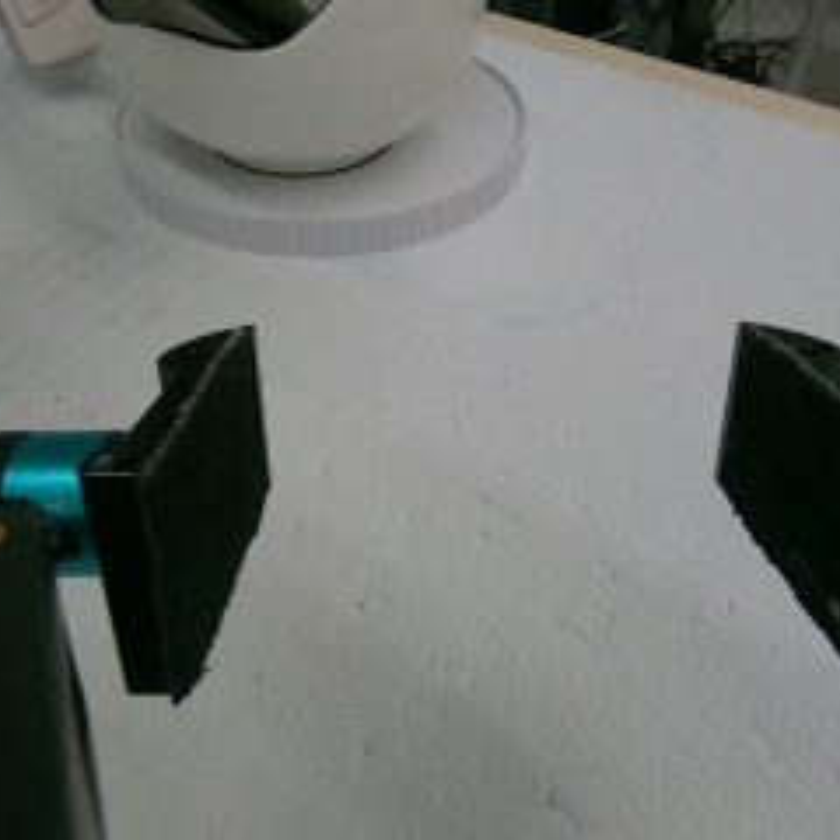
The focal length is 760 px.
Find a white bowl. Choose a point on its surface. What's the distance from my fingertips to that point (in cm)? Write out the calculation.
Where the fingertips would meet: at (493, 463), depth ≈ 11.2 cm
White bowl: at (295, 106), depth ≈ 23.5 cm
Forward = object depth - fingertip depth = 23.5 - 11.2 = 12.3 cm
Right of the fingertips ≈ -5.1 cm
Down from the fingertips ≈ -10.3 cm
Total distance = √(forward² + right² + down²) = √(12.3² + (-5.1)² + (-10.3)²) = 16.8 cm
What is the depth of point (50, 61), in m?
0.344
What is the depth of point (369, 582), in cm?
18.1
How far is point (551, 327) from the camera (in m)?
0.245
